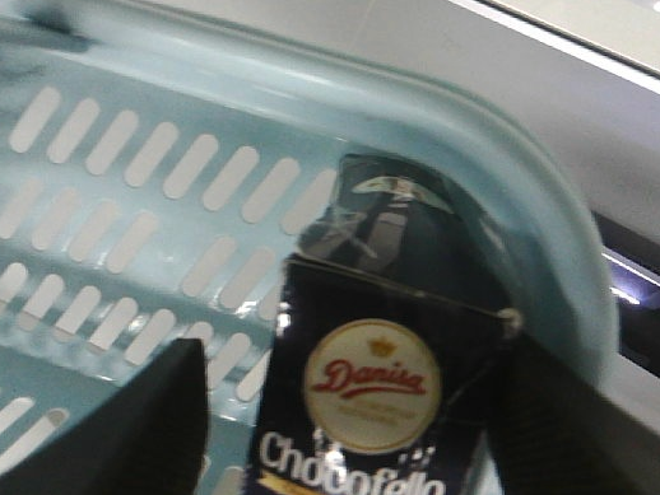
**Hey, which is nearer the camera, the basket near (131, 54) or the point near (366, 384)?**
The point near (366, 384).

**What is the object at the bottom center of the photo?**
It is a dark package with a round cream-colored label and lettering on it.

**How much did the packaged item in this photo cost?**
The photo shows no price, so I can't tell how much it cost.

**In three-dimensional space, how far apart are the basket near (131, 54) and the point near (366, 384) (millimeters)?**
Around 83 millimetres.

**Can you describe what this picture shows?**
A dark Danisa Chocofello package sits in a pale blue-green plastic basket with slotted sides, with dark blurry shapes at the lower left and right edges of the view.

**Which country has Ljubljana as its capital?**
Slovenia

